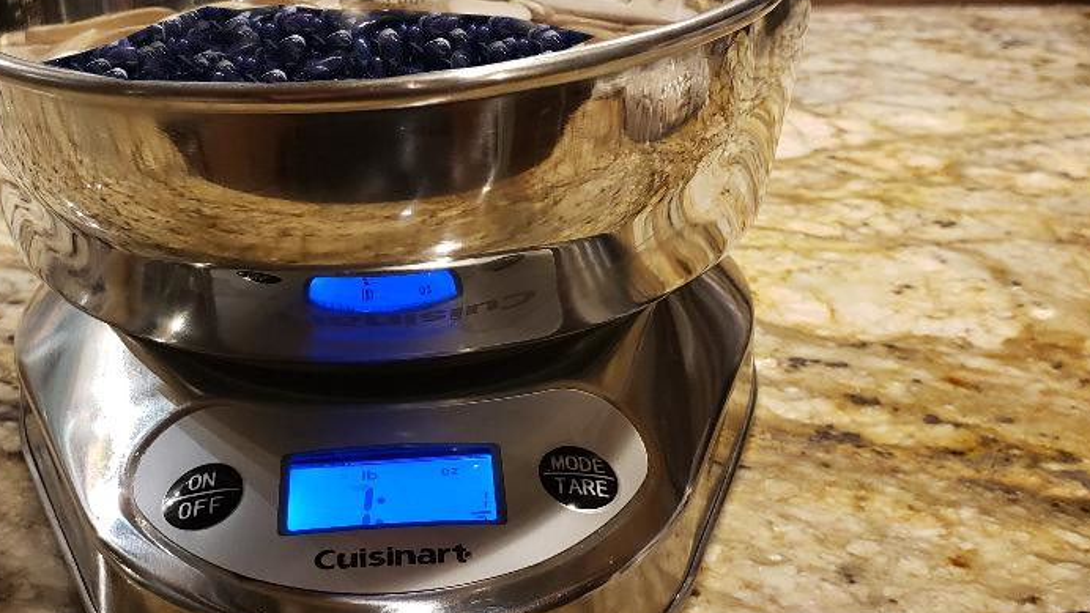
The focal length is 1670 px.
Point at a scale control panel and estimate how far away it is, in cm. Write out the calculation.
Position in the image: (386, 486)
Edge pixels: (131, 501), (646, 476)
Span in the image = √((646 − 131)² + (501 − 476)²) = 516 px
Real span ≈ 11.8 cm
Distance from the camera = focal length × real span / span in the image = 1670 × 11.8 / 516 = 38.2 cm
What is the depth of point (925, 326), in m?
0.53
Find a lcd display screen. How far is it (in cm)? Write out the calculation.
Position in the image: (391, 487)
Edge pixels: (282, 494), (500, 482)
Span in the image = √((500 − 282)² + (494 − 482)²) = 218 px
Real span ≈ 5.0 cm
Distance from the camera = focal length × real span / span in the image = 1670 × 5.0 / 218 = 38.3 cm
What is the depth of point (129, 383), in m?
0.41
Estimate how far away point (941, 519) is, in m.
0.43
